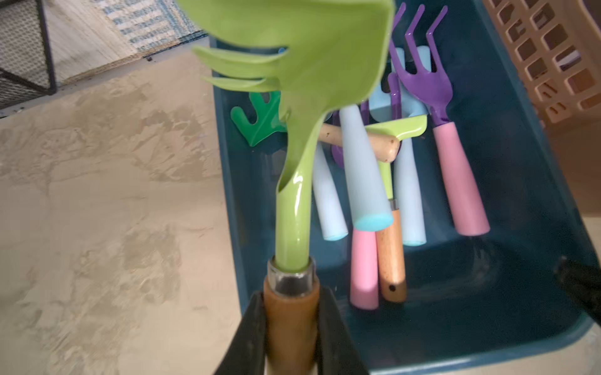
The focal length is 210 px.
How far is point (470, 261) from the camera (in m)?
0.20
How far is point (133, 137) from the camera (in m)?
0.28
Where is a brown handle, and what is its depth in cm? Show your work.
Location: (389, 237)
Endpoints: (378, 257), (403, 255)
Apparent span = sqrt((403 - 378)^2 + (257 - 255)^2) = 25 px
Actual span: about 2.3 cm
Depth = focal length * actual span / apparent span = 210 * 2.3 / 25 = 19.3 cm
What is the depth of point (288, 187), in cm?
7.3
